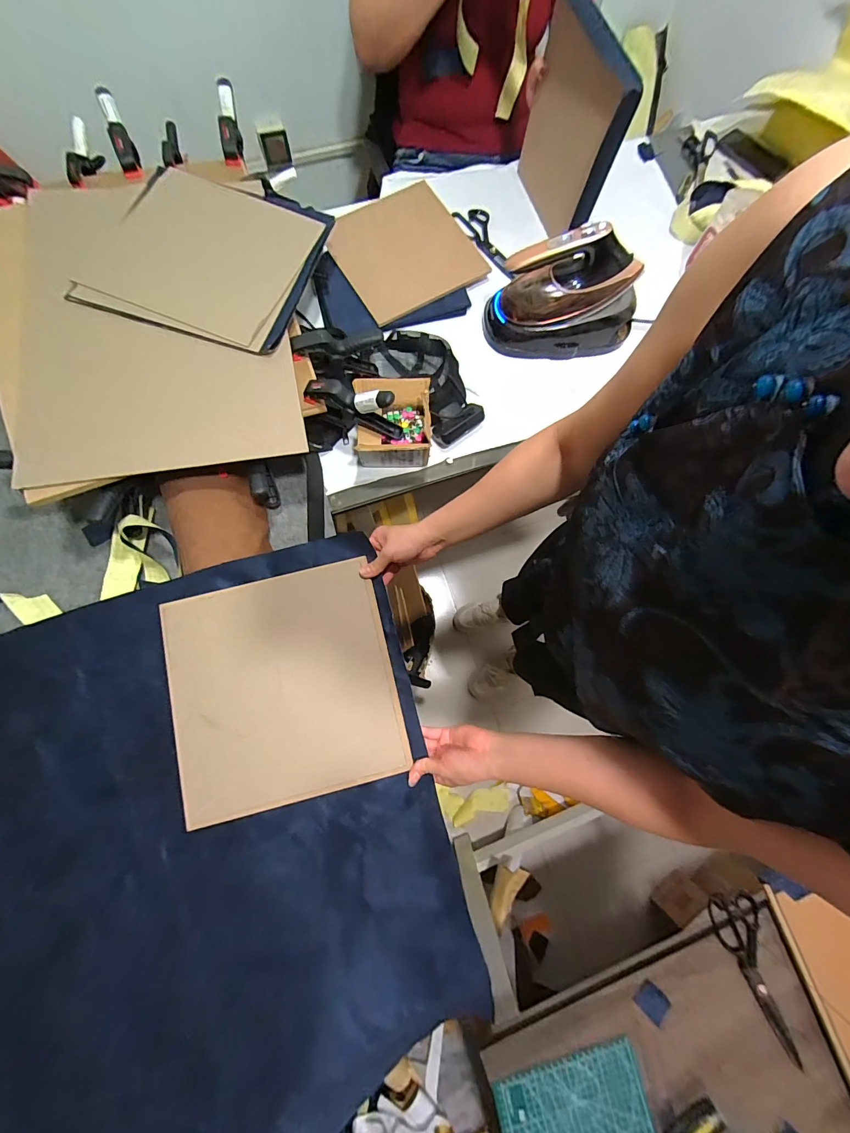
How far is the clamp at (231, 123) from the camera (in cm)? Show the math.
Edge pixels: (219, 77), (236, 167)
Actual size ≈ 17.9 cm
Apparent size = √((236 - 219)² + (167 - 77)²) = 92 px
Focal length ≈ 390 px
Distance from the camera = focal length × actual size / apparent size = 390 × 17.9 / 92 = 75.9 cm
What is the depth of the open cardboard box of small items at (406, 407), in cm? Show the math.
Edge pixels: (392, 378), (392, 467)
Actual size ≈ 16.2 cm
Apparent size = 467 - 378 = 89 px
Distance from the camera = focal length × actual size / apparent size = 390 × 16.2 / 89 = 71.0 cm
